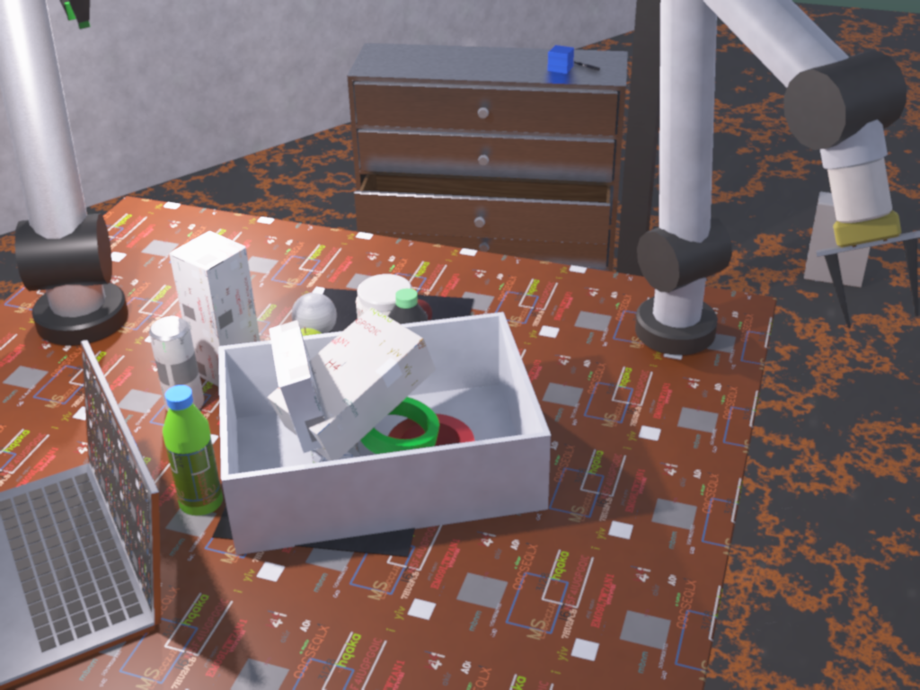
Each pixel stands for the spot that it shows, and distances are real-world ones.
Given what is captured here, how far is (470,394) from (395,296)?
6.76 inches

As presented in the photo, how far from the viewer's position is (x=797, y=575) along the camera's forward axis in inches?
97.72

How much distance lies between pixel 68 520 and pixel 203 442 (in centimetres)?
20.0

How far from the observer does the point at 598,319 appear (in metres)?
1.72

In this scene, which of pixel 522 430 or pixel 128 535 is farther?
pixel 522 430

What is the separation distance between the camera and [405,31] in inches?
172.49

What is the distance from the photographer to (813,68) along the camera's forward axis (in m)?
1.25

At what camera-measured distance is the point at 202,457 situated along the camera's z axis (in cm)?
134.6

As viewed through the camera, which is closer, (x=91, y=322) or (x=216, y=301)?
(x=216, y=301)

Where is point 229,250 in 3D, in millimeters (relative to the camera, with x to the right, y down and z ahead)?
(-309, -127, 1512)

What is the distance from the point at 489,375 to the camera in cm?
157.7

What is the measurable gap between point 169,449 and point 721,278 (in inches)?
95.67

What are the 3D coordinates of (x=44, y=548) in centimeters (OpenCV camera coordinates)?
(-49.2, 24.1, 133.6)

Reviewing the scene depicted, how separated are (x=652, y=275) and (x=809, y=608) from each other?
1143 mm

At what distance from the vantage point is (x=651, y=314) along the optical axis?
1667mm

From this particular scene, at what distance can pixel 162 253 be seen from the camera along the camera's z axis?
1899 millimetres

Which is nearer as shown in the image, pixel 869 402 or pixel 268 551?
pixel 268 551

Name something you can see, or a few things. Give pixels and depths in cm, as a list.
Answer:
- can (175, 357): 148.8 cm
- laptop (80, 549): 133.4 cm
